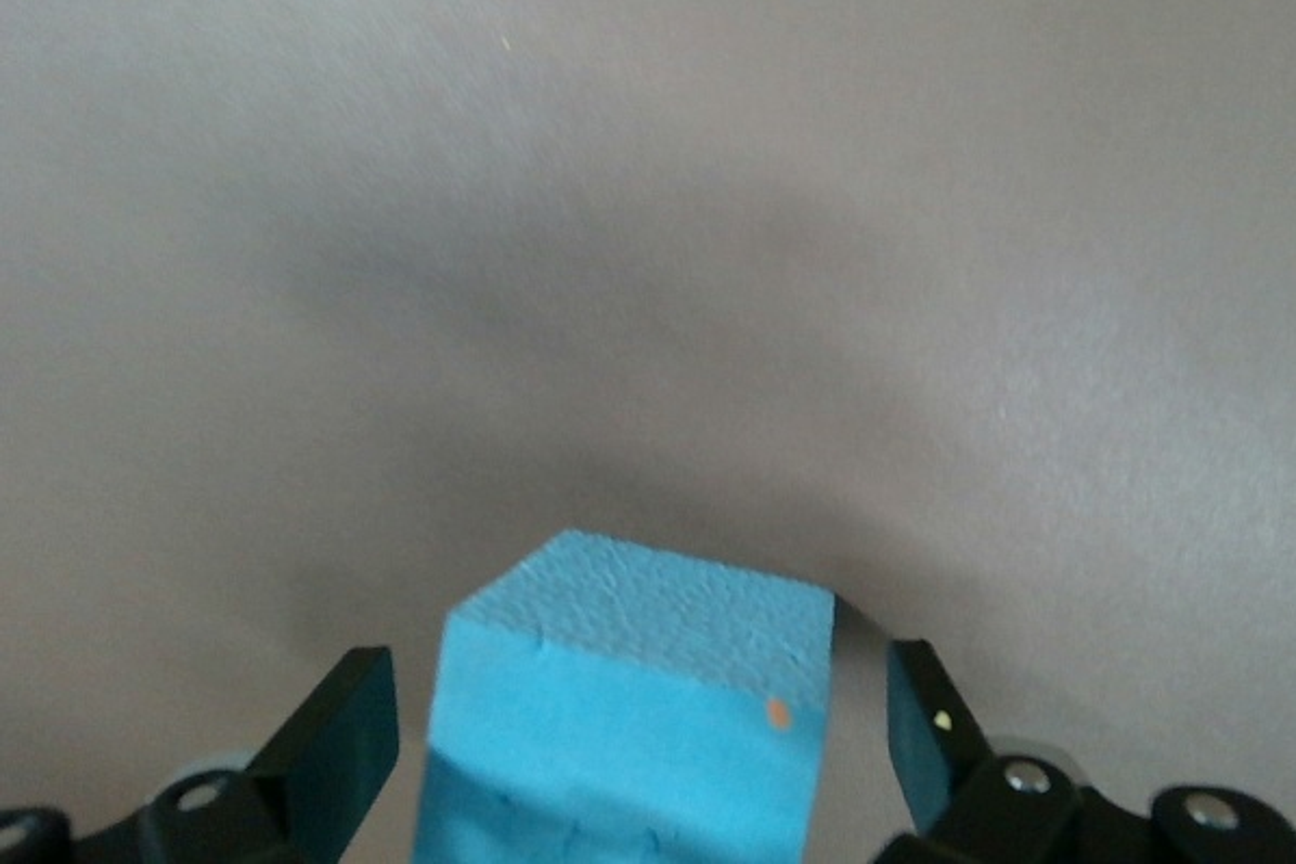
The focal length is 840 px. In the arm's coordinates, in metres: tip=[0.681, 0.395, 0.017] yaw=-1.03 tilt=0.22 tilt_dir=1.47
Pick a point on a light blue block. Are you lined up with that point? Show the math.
Light blue block: at (629, 713)
Going straight down, the gripper lands at: (643, 652)
Error right in the picture ≈ 0.008 m
Error up in the picture ≈ 0.008 m (measured parallel to the ground, though from here the point appears below the landing spot)
Picture right, in the arm's axes = (cos(yaw), sin(yaw)) = (cos(-1.03), sin(-1.03)) = (0.515, -0.857)
Picture up, in the arm's axes = (-sin(yaw), cos(yaw)) = (0.857, 0.515)
Move = error right × picture right + error up × picture up = 0.008 × (0.515, -0.857) + 0.008 × (0.857, 0.515) = (0.011, -0.003) m
Goal = tip + move = (0.681, 0.395) + (0.011, -0.003) = (0.692, 0.392) m
Length of the move = √(0.011² + (-0.003)²) = 0.011 m
Lined up (within 0.02 m)? 0.011 < 0.02, so yes
